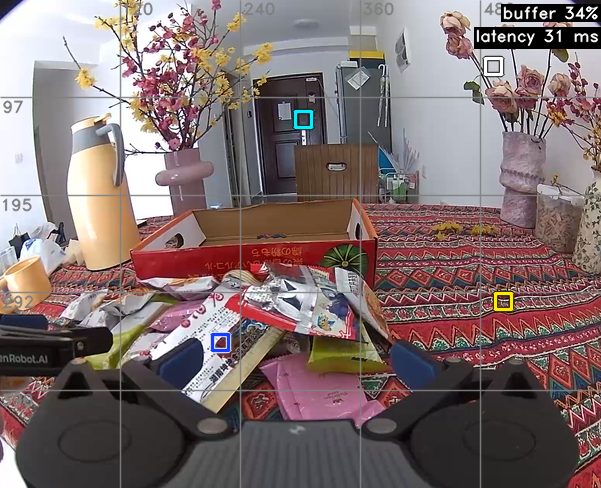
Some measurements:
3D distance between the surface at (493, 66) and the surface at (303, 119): 4151 mm
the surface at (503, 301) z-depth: 295 mm
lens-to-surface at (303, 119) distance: 4602 mm
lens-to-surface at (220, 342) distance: 216 mm
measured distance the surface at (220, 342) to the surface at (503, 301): 334 mm
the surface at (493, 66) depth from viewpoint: 761 mm
